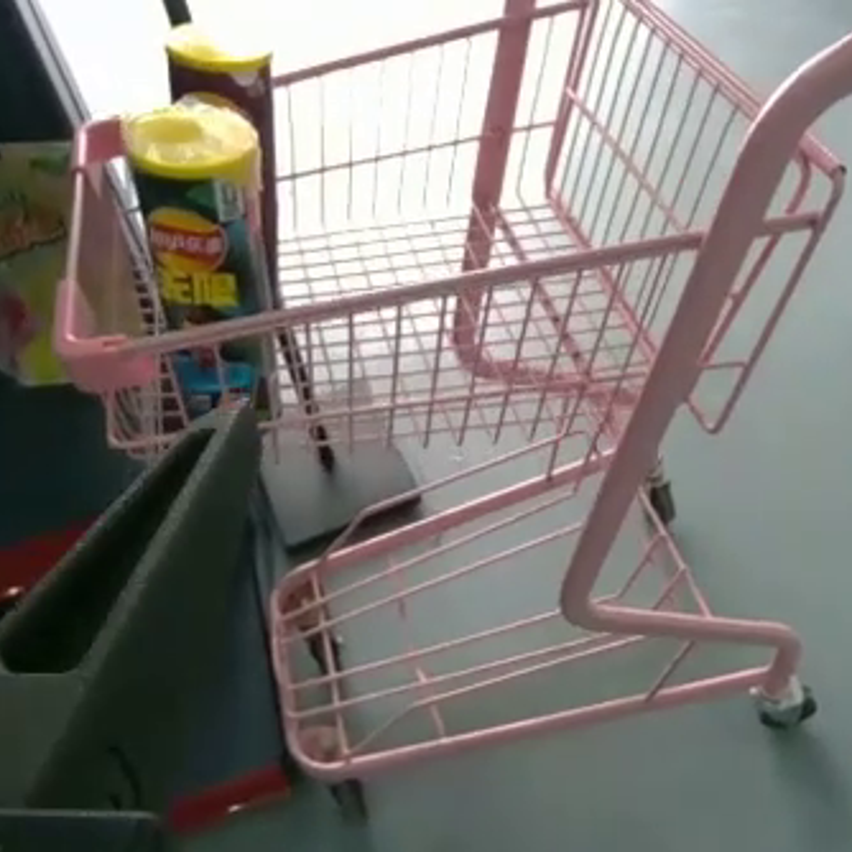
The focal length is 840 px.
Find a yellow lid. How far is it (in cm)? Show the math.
Position in the image: (190, 141)
Endpoints: (125, 136), (258, 142)
Size in pixels = √((258 − 125)² + (142 − 136)²) = 133 px
Real size ≈ 6.7 cm
Depth = focal length × real size / size in pixels = 840 × 6.7 / 133 = 42.3 cm
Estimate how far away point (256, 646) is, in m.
1.014
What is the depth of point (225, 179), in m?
0.442
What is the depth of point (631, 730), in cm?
108.2
